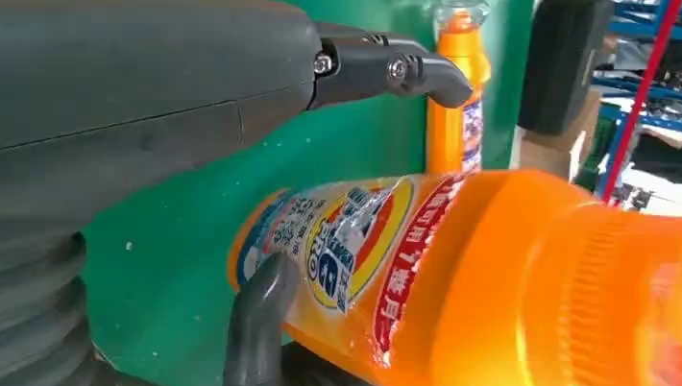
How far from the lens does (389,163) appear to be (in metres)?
0.51

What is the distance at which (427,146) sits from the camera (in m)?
0.55

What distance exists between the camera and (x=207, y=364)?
0.38m

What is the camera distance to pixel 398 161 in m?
0.52
